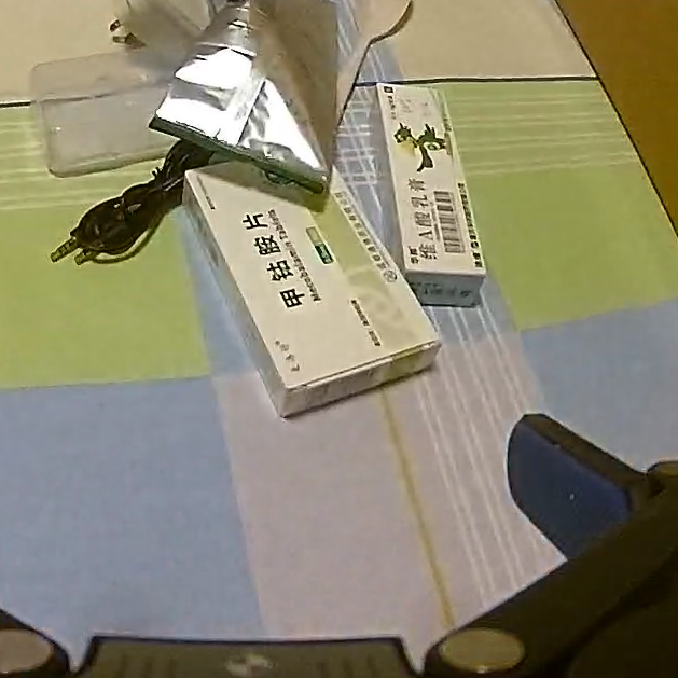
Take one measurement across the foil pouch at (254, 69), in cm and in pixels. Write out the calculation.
Real size ≈ 7.5 cm
Edges: (194, 44), (336, 103)
Size in pixels = √((336 − 194)² + (103 − 44)²) = 154 px
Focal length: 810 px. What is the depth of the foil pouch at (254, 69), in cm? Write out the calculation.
Depth = focal length × real size / size in pixels = 810 × 7.5 / 154 = 39.4 cm
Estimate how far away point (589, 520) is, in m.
0.105
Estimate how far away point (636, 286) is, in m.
0.396
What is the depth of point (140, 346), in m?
0.342
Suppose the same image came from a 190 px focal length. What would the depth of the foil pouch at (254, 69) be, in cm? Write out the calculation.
Depth = focal length × real size / size in pixels = 190 × 7.5 / 154 = 9.3 cm
